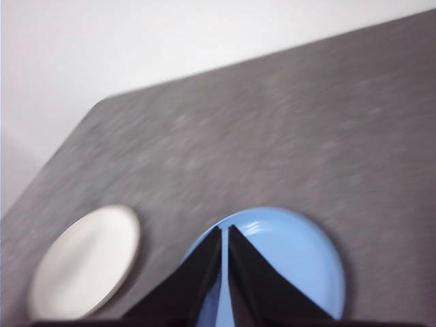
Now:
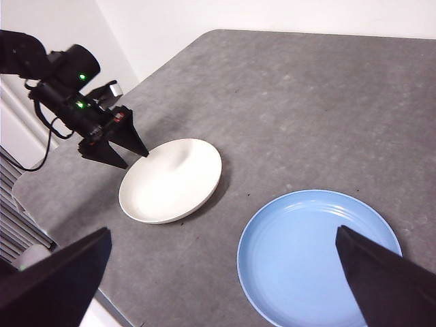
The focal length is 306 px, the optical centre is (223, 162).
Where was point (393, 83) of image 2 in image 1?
[272, 93]
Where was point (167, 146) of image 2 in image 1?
[75, 227]
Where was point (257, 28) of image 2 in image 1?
[143, 84]
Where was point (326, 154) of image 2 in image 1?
[236, 176]
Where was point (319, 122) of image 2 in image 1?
[221, 148]
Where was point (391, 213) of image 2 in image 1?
[308, 209]
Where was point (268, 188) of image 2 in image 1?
[191, 231]
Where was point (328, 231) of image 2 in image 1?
hidden
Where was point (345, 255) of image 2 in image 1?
on the gripper
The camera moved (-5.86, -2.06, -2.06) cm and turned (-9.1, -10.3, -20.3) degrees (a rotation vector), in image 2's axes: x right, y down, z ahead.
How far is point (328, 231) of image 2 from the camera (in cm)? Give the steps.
Match in image 1: hidden, so can't triangulate
Depth ≈ 42.2 cm
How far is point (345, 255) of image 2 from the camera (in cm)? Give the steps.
Match in image 1: it moves with the camera, so can't triangulate
Depth ≈ 11.4 cm
